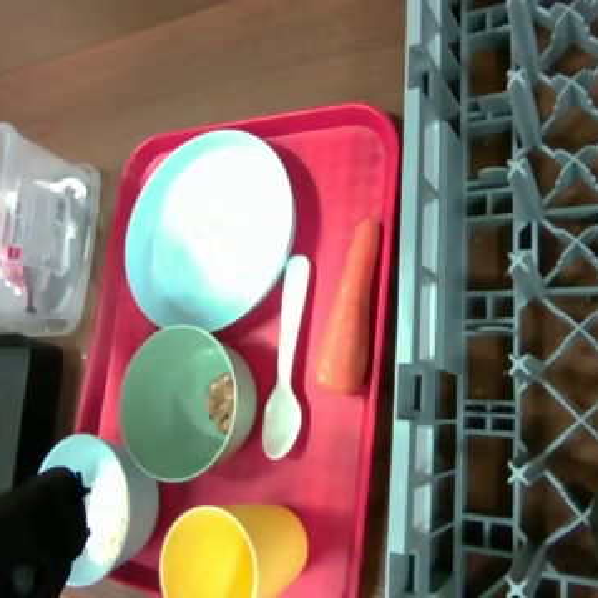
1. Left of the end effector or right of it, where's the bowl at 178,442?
I'd say left.
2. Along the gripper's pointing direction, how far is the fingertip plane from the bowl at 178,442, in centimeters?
Roughly 28.2 centimeters ahead of the tips.
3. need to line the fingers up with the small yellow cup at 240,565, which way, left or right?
My answer: left.
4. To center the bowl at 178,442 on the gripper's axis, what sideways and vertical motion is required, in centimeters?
The sideways and vertical offset from the gripper's axis to the bowl at 178,442 is 13.2 centimeters left and 22.2 centimeters down.
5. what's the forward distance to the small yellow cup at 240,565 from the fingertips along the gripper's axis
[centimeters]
19.0 centimeters from the fingertips.
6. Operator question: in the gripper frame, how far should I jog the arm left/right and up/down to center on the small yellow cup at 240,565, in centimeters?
It's 6.9 centimeters left and 25.3 centimeters down in the gripper's frame.
